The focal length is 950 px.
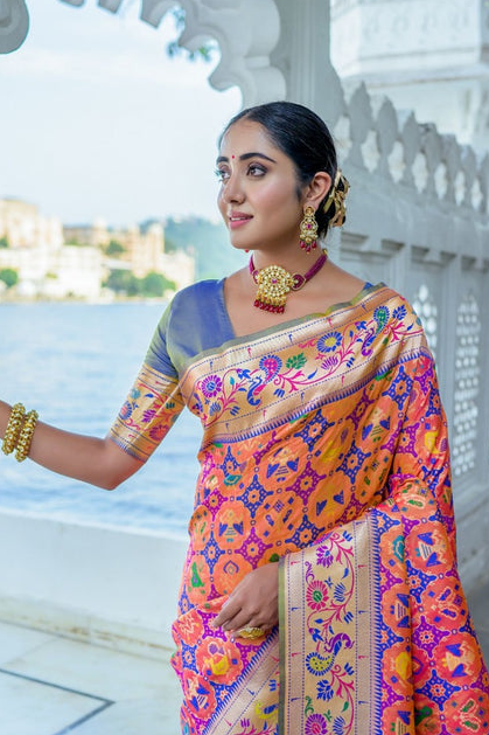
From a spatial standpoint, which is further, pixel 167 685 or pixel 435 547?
pixel 167 685

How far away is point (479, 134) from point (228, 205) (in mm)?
3932

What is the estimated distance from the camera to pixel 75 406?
2468cm

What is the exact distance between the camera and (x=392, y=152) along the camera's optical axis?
9.55 feet

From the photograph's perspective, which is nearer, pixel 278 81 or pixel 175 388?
pixel 175 388

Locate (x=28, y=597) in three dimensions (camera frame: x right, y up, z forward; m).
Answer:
(-0.72, -0.77, 3.16)

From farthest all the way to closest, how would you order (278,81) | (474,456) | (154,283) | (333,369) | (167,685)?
(154,283)
(474,456)
(167,685)
(278,81)
(333,369)

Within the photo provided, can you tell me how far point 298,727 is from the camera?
1304 millimetres

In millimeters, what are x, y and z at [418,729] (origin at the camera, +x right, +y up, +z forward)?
(245, -509, 1336)

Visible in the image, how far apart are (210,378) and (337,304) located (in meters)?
0.21

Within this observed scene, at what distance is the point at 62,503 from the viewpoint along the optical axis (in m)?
13.8

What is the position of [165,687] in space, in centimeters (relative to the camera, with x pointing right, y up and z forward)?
(-23, -91, 269)

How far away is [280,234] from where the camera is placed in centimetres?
131

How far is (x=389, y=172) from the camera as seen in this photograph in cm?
283

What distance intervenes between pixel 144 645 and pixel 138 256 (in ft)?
92.2

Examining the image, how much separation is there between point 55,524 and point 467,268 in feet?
6.18

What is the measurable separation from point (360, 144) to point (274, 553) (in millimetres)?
1549

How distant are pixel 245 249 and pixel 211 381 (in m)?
0.19

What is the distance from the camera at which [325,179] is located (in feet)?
4.34

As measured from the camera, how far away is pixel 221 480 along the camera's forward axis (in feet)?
4.36

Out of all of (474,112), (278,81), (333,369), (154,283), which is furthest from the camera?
(154,283)

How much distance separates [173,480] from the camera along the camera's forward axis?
16.2 m

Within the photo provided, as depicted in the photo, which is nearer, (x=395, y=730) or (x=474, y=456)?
(x=395, y=730)
